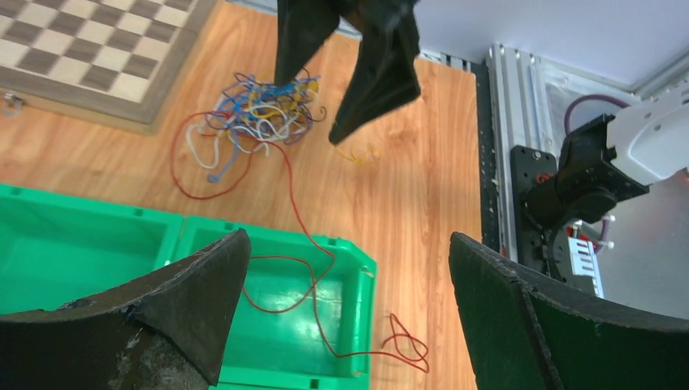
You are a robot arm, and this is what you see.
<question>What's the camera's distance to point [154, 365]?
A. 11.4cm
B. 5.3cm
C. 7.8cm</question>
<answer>C</answer>
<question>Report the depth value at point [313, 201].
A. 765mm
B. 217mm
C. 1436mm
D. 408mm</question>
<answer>D</answer>
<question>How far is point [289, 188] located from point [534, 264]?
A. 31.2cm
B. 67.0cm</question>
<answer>A</answer>
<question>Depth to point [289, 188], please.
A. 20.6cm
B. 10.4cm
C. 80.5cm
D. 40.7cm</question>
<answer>D</answer>
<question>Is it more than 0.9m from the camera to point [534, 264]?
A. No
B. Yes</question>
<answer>A</answer>
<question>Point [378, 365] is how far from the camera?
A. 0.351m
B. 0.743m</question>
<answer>A</answer>
